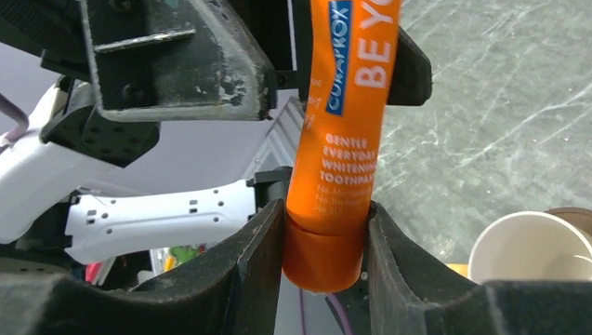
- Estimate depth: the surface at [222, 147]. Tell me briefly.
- Looks like 77.4 centimetres.
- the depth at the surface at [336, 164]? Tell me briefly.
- 12.1 centimetres from the camera.
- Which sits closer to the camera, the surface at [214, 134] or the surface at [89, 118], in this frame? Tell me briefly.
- The surface at [89, 118] is in front.
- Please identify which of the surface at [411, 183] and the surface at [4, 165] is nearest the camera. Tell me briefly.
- The surface at [4, 165] is nearer.
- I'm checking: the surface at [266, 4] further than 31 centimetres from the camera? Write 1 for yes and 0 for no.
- 0
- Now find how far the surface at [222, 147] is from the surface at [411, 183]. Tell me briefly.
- It's about 40.4 centimetres.
